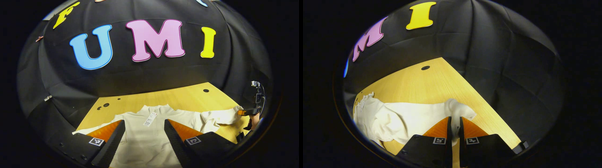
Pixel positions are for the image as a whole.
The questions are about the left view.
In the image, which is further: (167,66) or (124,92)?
(124,92)

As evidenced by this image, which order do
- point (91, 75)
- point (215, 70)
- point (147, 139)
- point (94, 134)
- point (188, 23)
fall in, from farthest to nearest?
1. point (215, 70)
2. point (91, 75)
3. point (188, 23)
4. point (147, 139)
5. point (94, 134)

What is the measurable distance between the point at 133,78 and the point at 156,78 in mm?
167

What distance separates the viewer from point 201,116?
0.363 m

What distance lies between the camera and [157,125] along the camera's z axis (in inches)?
15.45

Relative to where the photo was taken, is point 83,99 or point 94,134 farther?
point 83,99

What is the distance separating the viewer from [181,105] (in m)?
0.515

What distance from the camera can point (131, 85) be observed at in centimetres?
64.8

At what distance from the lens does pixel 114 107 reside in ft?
1.904

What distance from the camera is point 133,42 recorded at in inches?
17.30

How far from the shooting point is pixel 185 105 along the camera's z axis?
509mm

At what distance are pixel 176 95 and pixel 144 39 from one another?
1.643ft

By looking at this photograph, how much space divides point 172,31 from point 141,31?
0.196 m

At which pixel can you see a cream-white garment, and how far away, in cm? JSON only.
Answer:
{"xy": [146, 142], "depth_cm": 28.2}

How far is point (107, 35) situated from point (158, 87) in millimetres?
563

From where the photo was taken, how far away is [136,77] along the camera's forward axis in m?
0.596

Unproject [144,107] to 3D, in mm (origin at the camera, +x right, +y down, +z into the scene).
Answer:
(-30, 178, 537)

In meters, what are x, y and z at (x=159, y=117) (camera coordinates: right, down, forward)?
(0.061, 0.213, 0.447)
